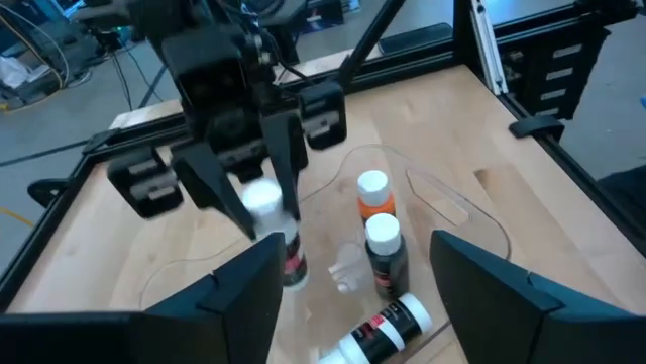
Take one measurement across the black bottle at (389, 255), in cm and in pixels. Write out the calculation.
True span: about 3.0 cm
Edges: (370, 260), (406, 251)
Span in the image = sqrt((406 - 370)^2 + (260 - 251)^2) = 37 px
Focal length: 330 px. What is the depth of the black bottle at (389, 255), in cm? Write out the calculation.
Distance = focal length * true span / span in the image = 330 * 3.0 / 37 = 26.8 cm
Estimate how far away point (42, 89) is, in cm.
362.8
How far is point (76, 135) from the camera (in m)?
2.766
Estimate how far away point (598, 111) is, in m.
1.450
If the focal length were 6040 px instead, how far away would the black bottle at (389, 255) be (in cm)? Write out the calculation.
Distance = focal length * true span / span in the image = 6040 * 3.0 / 37 = 489.7 cm
